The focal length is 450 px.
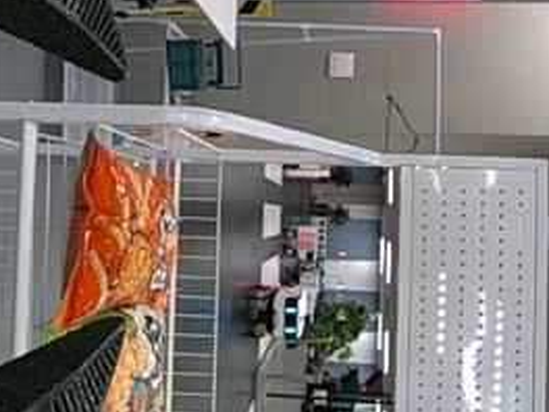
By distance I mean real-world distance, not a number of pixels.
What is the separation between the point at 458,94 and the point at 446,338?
6.122ft

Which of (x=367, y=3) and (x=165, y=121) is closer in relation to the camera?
(x=165, y=121)

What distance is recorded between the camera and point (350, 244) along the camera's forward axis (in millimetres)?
8665

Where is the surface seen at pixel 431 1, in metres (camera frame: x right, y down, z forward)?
(0.798, -1.040, 2.202)

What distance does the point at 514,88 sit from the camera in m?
2.11

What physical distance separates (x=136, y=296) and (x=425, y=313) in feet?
1.18

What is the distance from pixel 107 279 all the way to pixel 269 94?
2007mm

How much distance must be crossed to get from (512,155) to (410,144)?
2.509ft

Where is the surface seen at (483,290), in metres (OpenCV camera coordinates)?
(0.274, 0.110, 0.570)

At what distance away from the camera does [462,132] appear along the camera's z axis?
7.037 feet

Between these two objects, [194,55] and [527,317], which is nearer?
[527,317]

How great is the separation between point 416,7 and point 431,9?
2.88 inches

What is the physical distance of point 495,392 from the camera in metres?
0.57

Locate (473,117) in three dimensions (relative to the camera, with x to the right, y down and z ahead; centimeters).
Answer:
(98.0, -43.6, 214.0)

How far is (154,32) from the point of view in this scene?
228.4cm

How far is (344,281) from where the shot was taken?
8.60 m

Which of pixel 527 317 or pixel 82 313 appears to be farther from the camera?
pixel 527 317

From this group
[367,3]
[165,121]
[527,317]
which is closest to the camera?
[165,121]

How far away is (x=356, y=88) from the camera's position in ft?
7.34

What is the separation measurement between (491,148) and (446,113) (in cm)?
41.2

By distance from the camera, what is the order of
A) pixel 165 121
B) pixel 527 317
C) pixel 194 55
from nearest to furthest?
pixel 165 121 → pixel 527 317 → pixel 194 55

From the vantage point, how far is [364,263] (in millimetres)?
8565

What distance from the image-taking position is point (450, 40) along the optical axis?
216.5 cm
